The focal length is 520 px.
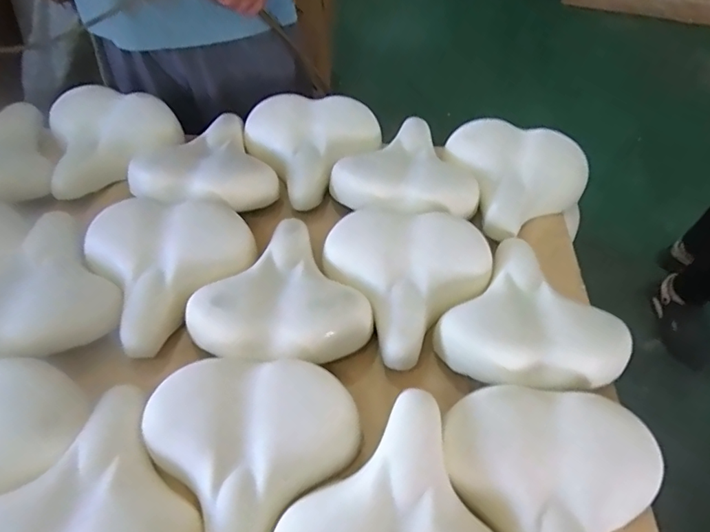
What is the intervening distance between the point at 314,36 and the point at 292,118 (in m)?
1.13

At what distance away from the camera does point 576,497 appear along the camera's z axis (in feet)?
1.83

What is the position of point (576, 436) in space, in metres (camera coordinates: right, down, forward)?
(0.245, 0.188, 0.575)

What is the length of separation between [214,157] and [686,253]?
1366mm

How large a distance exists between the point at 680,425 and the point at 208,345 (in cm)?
134.4

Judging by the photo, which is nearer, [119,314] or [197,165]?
[119,314]

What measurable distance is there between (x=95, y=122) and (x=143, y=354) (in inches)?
19.00

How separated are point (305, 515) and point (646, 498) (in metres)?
0.37

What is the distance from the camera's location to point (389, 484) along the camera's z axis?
0.54m

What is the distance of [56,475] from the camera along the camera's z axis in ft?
1.82

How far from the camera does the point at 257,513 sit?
555mm

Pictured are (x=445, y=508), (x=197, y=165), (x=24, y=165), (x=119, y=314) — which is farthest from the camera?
(x=24, y=165)

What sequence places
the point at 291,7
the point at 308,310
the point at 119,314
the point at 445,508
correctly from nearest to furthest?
the point at 445,508 < the point at 308,310 < the point at 119,314 < the point at 291,7

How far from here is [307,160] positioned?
0.91 metres

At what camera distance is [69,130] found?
3.064ft

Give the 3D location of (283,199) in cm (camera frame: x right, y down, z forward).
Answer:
(-12.5, -11.5, 90.5)

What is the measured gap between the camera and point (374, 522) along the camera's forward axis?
0.52 meters

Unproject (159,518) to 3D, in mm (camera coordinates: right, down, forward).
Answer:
(-195, 252, 520)

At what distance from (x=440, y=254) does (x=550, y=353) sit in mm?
206

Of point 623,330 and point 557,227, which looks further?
point 557,227

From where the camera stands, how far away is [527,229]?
34.60 inches

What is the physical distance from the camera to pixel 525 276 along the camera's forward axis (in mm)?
746

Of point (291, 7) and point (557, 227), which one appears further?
point (291, 7)
